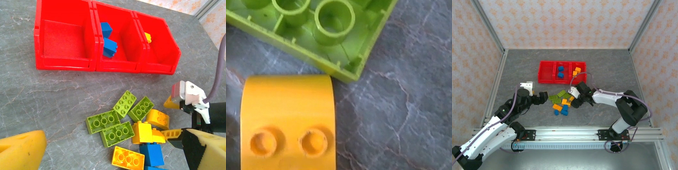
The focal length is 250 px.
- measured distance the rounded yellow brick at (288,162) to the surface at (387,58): 5.8 centimeters
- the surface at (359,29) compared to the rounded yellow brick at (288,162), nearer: The rounded yellow brick at (288,162)
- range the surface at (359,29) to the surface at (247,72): 4.9 centimeters
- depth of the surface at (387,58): 10.8 centimeters
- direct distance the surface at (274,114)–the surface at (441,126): 6.9 centimeters
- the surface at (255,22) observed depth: 9.8 centimeters
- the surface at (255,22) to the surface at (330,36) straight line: 3.3 centimeters
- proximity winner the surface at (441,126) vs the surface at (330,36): The surface at (330,36)
